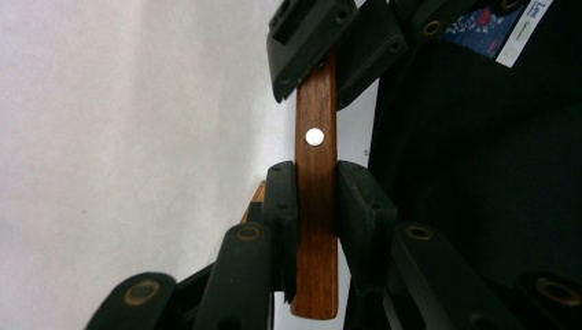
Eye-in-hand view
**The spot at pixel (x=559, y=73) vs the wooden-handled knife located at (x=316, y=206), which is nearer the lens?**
The wooden-handled knife located at (x=316, y=206) sits closer.

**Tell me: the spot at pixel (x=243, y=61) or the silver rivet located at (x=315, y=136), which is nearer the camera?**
That would be the silver rivet located at (x=315, y=136).

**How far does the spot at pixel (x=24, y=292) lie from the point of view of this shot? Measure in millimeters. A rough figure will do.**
Depth: 142mm.

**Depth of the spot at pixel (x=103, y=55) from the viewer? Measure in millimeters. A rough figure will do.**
Estimated at 147mm.

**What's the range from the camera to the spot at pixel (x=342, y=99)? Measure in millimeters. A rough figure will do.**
Estimated at 112mm.

